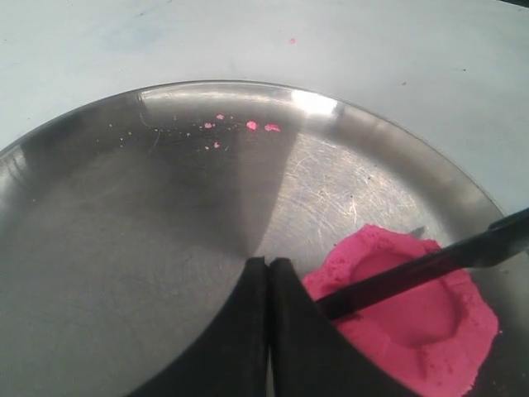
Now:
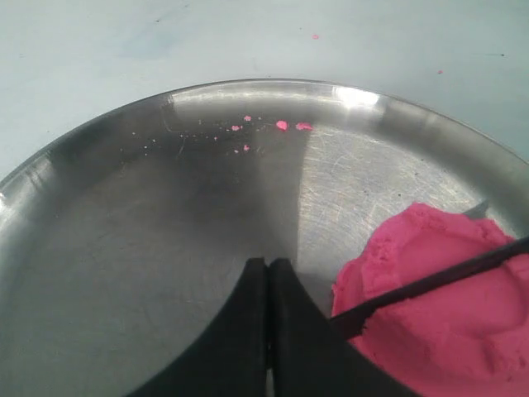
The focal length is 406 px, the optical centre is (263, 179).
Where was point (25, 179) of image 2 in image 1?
[4, 165]
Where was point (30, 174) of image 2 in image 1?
[7, 162]
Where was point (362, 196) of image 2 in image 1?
[318, 196]
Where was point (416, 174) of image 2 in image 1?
[368, 179]
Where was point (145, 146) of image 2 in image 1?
[121, 138]
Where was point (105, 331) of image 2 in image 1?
[74, 306]
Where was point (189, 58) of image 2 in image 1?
[169, 54]
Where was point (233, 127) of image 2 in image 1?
[206, 125]
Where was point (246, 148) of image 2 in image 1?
[216, 145]
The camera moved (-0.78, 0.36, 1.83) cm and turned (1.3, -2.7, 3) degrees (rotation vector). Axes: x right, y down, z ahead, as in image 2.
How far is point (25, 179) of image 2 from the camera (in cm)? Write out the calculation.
Same point in image 1: (4, 165)
Lens distortion: small
Without the rotation = (4, 165) rotated by (-1.3, 2.7, -3) degrees = (30, 187)
Disparity in y = 187 - 179 = 8 px, too small to triangulate
Estimated depth ~ 17.3 cm
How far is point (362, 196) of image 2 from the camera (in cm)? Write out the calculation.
Same point in image 1: (318, 196)
Lens distortion: small
Without the rotation = (318, 196) rotated by (-1.3, 2.7, -3) degrees = (339, 202)
Disparity in x = 339 - 362 = -23 px
Pixels from centre = 339 - 263 = 76 px
Depth = (focal length * move right - pixels from centre * move ahead) / disparity = (406 * (-0.78) - 76 * 1.83) / (-23) = (-316.68 - 139.08) / (-23) = -455.76 / (-23) = 19.8 cm
